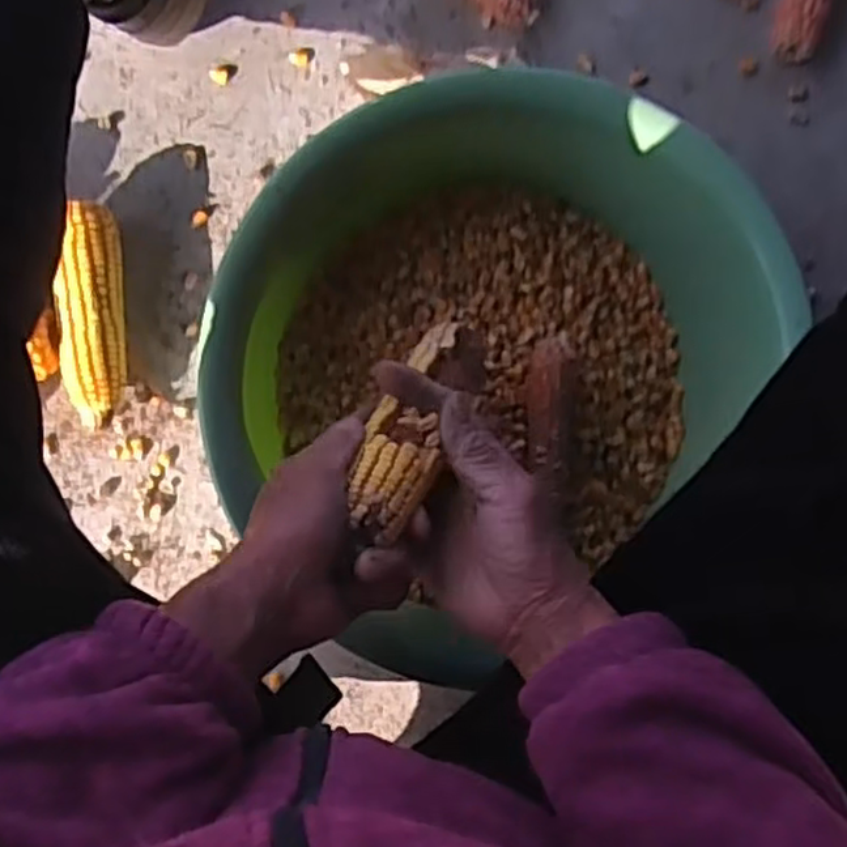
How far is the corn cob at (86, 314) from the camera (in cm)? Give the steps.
Edges: (83, 199), (95, 429)
Physical size ≈ 15.7 cm
Apparent size = √((95 − 83)² + (429 − 199)²) = 230 px
Focal length ≈ 910 px
Distance = focal length × physical size ÷ apparent size = 910 × 15.7 ÷ 230 = 62.1 cm
